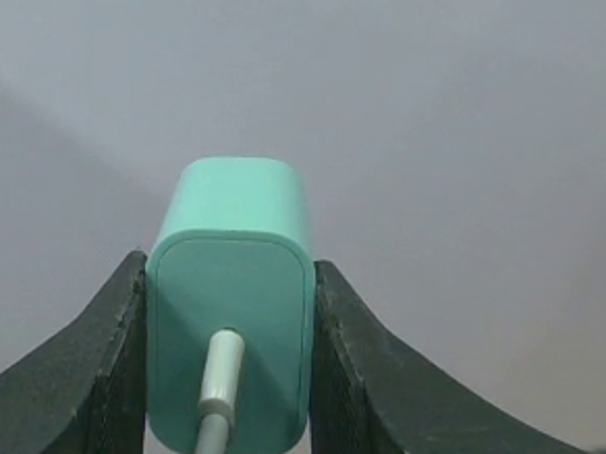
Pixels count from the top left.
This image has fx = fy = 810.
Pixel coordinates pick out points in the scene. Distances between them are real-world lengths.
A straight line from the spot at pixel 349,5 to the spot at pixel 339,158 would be 0.13 metres long.
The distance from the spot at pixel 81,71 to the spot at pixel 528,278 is 0.45 metres.
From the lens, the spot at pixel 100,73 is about 0.65 metres away.
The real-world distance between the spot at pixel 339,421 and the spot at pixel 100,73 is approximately 0.60 metres.
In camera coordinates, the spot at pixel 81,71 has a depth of 0.65 metres.
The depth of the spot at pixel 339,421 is 0.09 metres.
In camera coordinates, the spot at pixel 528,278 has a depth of 0.78 metres.
